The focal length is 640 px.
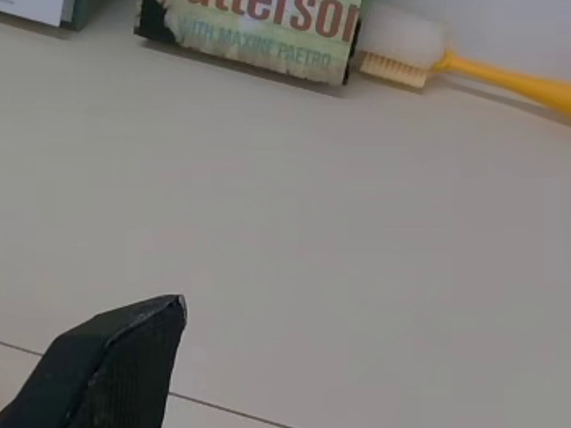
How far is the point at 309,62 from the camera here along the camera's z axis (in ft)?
1.708

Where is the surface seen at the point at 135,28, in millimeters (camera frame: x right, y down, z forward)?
(-122, -152, 548)

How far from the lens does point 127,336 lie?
0.080 metres

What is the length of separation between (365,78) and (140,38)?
19.2 cm

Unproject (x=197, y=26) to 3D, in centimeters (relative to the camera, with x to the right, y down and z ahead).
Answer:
(-6.9, -15.0, 53.3)

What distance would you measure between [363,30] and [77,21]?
237 mm

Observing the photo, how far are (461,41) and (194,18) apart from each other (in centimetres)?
23.2

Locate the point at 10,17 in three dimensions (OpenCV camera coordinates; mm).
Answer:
(-226, -162, 558)

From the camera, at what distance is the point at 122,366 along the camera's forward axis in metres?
0.078

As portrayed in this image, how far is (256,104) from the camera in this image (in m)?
0.492

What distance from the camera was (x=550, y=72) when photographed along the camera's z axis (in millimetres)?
560

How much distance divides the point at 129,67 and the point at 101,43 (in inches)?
1.84

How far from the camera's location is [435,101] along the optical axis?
540mm

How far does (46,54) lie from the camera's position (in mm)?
512

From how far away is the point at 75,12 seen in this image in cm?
54.4

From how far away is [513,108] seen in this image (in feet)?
1.810
